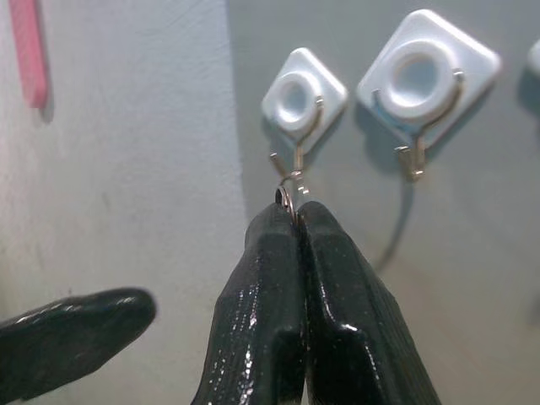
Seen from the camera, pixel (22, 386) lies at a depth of 13 cm.
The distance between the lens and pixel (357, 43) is 14 cm.
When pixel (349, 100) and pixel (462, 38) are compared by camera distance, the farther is pixel (349, 100).
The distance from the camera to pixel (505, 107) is 11 cm.
